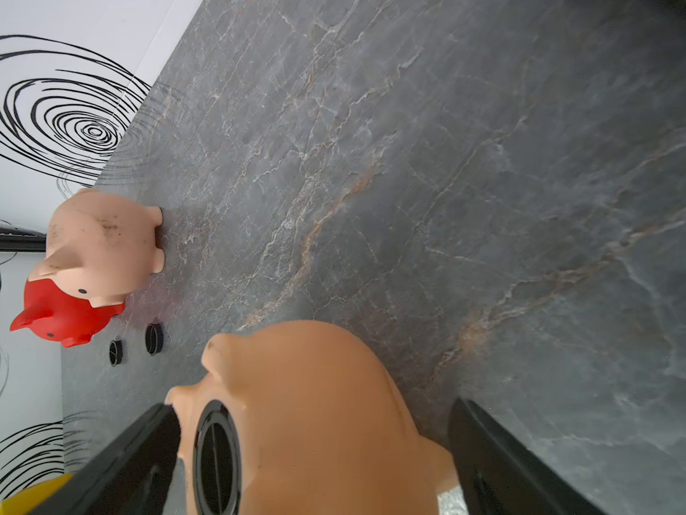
What is the separation between the fingertips and the red piggy bank?
A) 259 millimeters
B) 427 millimeters
C) 157 millimeters
B)

How far to the left or right of where the gripper is pointing is the pink pig?
A) left: 217 millimeters
B) right: 217 millimeters
A)

Along the gripper's axis, how far is the pink pig ahead of the jaws?
A) 126 millimeters
B) 201 millimeters
B)

